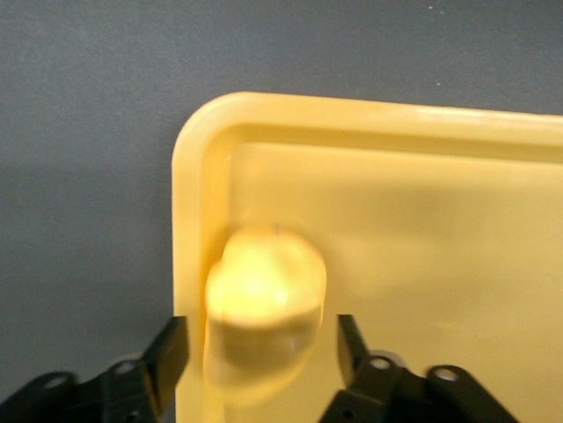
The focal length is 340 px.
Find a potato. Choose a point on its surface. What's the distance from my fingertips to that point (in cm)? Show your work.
Where the fingertips would meet: pixel (262, 344), depth ~ 16.4 cm
Potato: pixel (265, 304), depth ~ 16.0 cm
Forward = object depth - fingertip depth = 16.0 - 16.4 = -0.4 cm
Right of the fingertips ~ 0.1 cm
Down from the fingertips ~ -2.1 cm
Distance = sqrt(forward**2 + right**2 + down**2) = sqrt((-0.4)**2 + 0.1**2 + (-2.1)**2) = 2.1 cm
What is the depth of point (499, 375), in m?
0.222
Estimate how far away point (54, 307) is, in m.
0.208
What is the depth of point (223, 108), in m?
0.164
